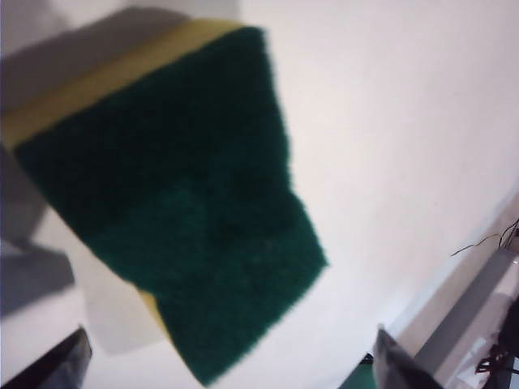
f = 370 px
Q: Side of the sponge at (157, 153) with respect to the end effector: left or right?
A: left
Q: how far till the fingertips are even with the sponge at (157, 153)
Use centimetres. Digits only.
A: 2.2
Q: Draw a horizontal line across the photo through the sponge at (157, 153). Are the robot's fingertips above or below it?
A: below
